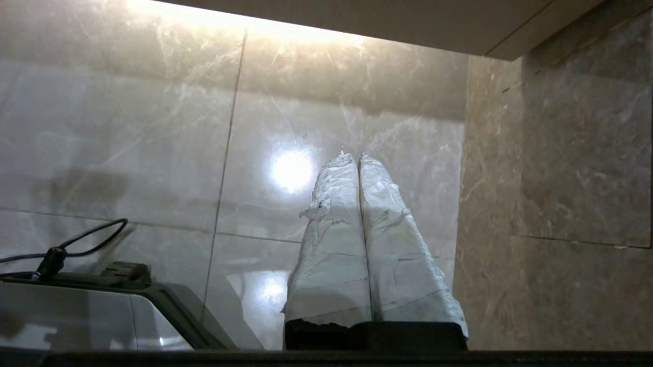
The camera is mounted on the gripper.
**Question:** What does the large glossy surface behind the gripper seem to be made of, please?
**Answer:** Polished stone or marble-look tile.

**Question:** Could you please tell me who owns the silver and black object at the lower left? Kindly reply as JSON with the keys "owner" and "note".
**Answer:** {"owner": null, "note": "I'm sorry, but the photo does not show who owns this object."}

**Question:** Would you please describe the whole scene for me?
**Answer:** Two gripper fingers with a wrinkled white covering reach into view from the bottom, in front of glossy, marbled grey-beige surfaces with bright reflections. A silver and black object with a looped black cable sits at the lower left, and a brownish panel crosses the top with a bright glow beside it.

**Question:** Tell me how far into the scene the point at (600, 243) sits, measured from the camera. I need it in centimeters.
**Answer:** ~43.5 cm

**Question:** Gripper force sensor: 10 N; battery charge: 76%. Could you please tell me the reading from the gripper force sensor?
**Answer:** 10 N.

